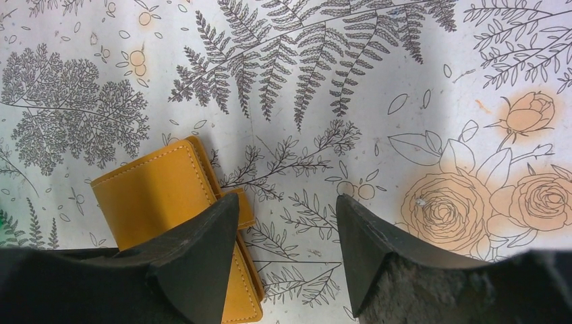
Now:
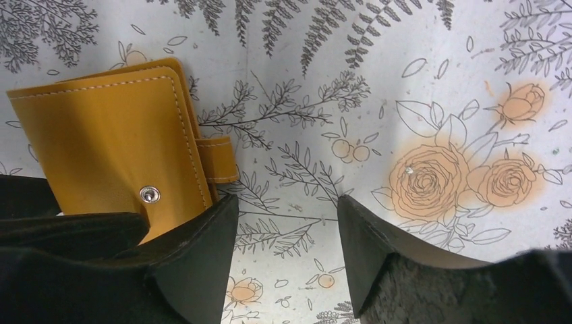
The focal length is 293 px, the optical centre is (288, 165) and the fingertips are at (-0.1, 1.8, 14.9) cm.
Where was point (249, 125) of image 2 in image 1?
[261, 181]
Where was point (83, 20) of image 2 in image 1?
[140, 124]
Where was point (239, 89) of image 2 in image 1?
[249, 152]
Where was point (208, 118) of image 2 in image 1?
[228, 180]
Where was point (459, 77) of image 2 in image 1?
[447, 103]
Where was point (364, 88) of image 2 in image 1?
[354, 131]
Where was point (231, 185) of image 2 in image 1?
[254, 236]
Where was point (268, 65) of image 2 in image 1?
[268, 128]
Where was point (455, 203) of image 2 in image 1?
[486, 232]
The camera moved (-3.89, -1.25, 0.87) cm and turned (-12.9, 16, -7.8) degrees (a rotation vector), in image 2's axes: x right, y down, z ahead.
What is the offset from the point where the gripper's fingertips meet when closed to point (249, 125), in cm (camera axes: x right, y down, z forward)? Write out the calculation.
Match in image 1: (261, 181)
Lens distortion: small
Corrected for the turn = (261, 181) rotated by (12.9, -16, 7.8) degrees = (175, 103)
Shift in x = 175 − 249 = -74 px
Pixels from centre = 175 − 288 = -113 px
Depth = (focal length × move right − pixels from centre × move ahead) ÷ shift = (293 × (-3.89) − (-113) × 0.87) ÷ (-74) = (-1139.77 − (-98.31)) ÷ (-74) = -1041.46 ÷ (-74) = 14.1 cm
Right of the camera = (x − centre x) × depth ÷ focal length = (249 − 288) × 14.1 ÷ 293 = -1.9 cm
Down from the camera = (y − centre y) × depth ÷ focal length = (125 − 165) × 14.1 ÷ 293 = -1.9 cm
From the fingertips = (right, down, depth) − fingertips = (-1.9, -1.9, 14.1) − (-0.1, 1.8, 14.9) = (-1.8, -3.7, -0.8) cm
Is that point where the fingertips would close? no
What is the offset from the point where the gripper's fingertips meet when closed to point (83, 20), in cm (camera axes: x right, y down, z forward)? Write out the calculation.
Match in image 1: (140, 124)
Lens distortion: small
Corrected for the turn = (140, 124) rotated by (12.9, -16, 7.8) degrees = (13, 2)
Shift in x = 13 − 83 = -70 px
Pixels from centre = 13 − 288 = -275 px
Depth = (focal length × move right − pixels from centre × move ahead) ÷ shift = (293 × (-3.89) − (-275) × 0.87) ÷ (-70) = (-1139.77 − (-239.25)) ÷ (-70) = -900.52 ÷ (-70) = 12.9 cm
Right of the camera ≈ -9.2 cm
Down from the camera ≈ -6.5 cm
From the fingertips = (right, down, depth) − fingertips = (-9.2, -6.5, 12.9) − (-0.1, 1.8, 14.9) = (-9.1, -8.3, -2.0) cm
Is that point where the fingertips would close? no
